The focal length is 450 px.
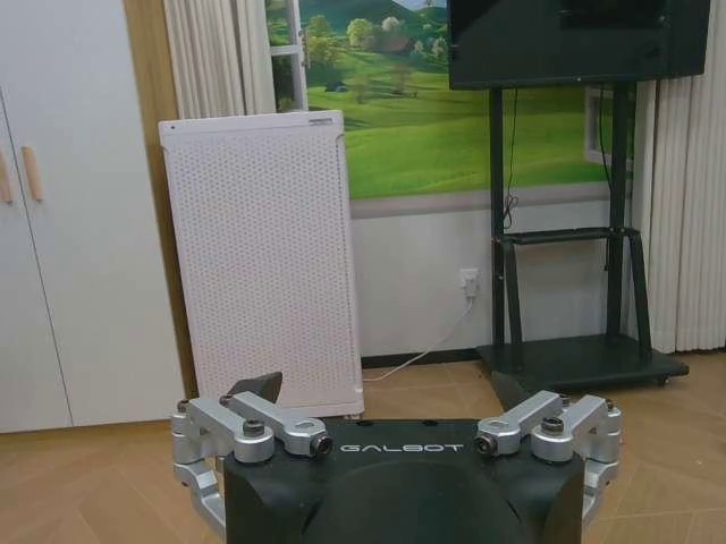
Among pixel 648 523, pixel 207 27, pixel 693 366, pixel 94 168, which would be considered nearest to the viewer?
pixel 648 523

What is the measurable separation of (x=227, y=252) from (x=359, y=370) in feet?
1.91

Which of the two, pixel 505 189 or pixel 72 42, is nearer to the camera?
pixel 72 42

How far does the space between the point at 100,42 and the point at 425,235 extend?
1.34 meters

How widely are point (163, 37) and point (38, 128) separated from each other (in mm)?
546

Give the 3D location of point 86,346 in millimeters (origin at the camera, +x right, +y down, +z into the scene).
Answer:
(-938, 226, 1482)

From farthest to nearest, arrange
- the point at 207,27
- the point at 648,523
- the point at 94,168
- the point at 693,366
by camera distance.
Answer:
the point at 693,366
the point at 207,27
the point at 94,168
the point at 648,523

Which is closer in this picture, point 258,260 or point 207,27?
point 258,260

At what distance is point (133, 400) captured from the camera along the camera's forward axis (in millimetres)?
1529

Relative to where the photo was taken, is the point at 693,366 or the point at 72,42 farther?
the point at 693,366

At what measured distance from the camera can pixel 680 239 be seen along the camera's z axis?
185.5 cm

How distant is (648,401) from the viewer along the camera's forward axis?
1603mm

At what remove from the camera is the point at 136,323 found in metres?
1.47

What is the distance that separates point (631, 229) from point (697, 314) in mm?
558

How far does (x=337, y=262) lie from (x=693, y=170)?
151.6cm

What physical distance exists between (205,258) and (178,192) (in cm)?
22.1

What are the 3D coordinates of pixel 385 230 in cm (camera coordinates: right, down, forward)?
(8.2, -21.1, 195.1)

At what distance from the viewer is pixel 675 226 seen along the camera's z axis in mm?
1837

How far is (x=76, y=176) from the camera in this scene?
1.37 meters

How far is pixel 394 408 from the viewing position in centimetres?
169.0

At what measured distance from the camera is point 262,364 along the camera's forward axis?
149.4 centimetres

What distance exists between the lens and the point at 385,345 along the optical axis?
2.06 meters

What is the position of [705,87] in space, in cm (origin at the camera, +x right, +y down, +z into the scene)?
(132.8, -75.2, 173.9)
